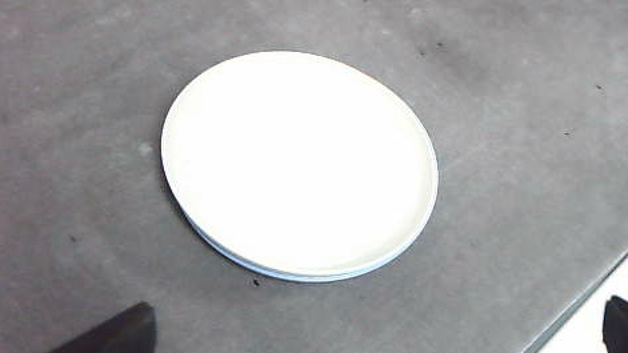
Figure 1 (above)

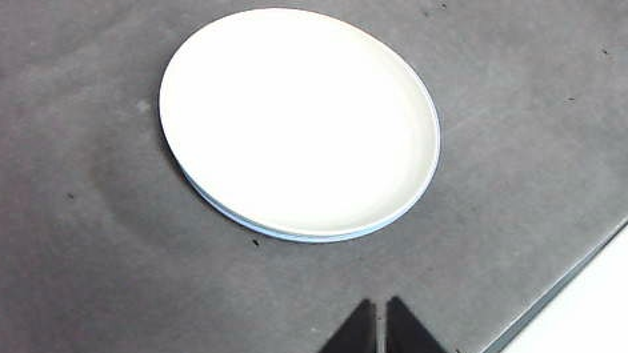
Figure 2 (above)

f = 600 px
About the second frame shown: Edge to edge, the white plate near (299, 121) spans 8.3 inches.
